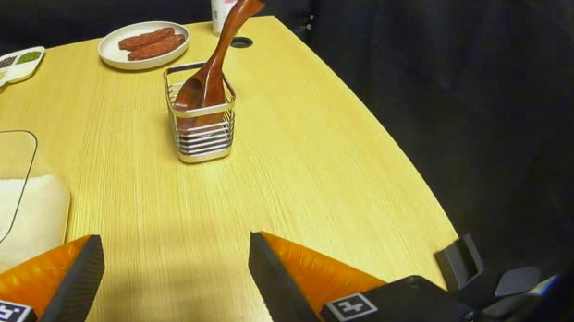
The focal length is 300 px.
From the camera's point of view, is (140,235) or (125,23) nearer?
(140,235)

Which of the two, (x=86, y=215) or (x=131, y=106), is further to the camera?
(x=131, y=106)

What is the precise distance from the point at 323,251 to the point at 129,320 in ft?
0.668

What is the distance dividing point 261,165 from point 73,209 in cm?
23.6

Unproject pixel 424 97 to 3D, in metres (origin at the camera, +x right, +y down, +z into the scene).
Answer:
(0.433, -0.183, 0.814)

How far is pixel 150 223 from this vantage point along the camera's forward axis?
0.954ft

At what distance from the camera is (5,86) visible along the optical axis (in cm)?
39.9

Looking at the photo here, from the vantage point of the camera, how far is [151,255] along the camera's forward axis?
0.268 meters

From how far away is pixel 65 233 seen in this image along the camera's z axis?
9.69 inches

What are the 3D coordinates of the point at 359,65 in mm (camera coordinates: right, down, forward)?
(259, -336, 925)

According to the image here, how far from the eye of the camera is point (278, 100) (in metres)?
0.460

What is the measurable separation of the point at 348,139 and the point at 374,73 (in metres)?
0.588

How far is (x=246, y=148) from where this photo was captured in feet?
1.265

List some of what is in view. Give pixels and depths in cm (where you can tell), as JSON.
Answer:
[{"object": "spoon", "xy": [217, 67], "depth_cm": 32.0}, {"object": "wire holder", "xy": [201, 127]}]

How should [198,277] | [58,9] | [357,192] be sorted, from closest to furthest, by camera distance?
[198,277]
[357,192]
[58,9]

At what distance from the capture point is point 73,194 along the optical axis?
290 mm

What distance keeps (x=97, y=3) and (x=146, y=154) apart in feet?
1.924

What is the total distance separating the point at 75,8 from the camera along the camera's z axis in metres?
0.534
